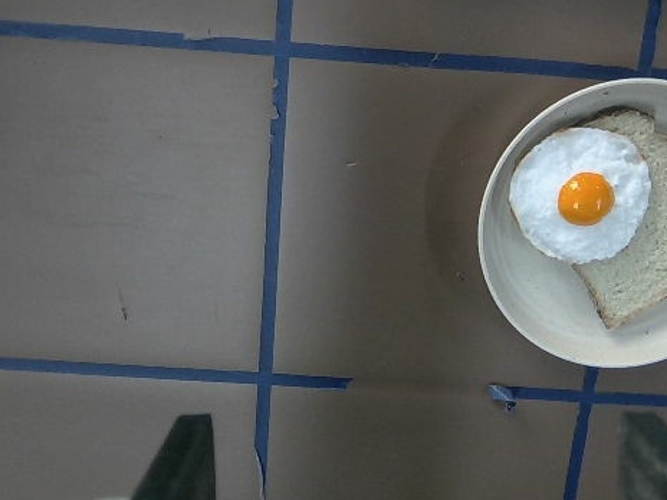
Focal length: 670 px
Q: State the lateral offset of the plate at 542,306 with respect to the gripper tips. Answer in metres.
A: Maybe 0.118 m to the right.
